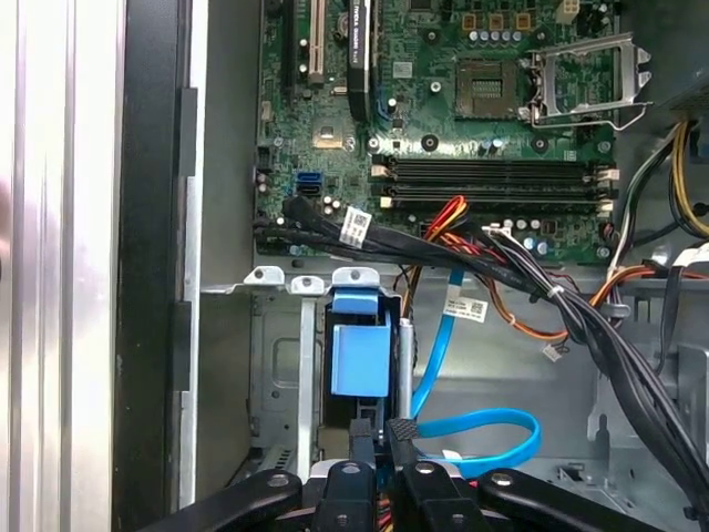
closest to cam between the spot at (116, 333) and the spot at (687, 311)?
Should be the spot at (116, 333).
Tell me the distance from the viewpoint to the spot at (253, 482). Use cm.
10.5 cm or so.
For this image, determine the depth of the spot at (670, 173). Use cm.
It's about 27.8 cm away.
So how far away from us is the spot at (447, 24) in this picture, in cm?
30.5 cm.
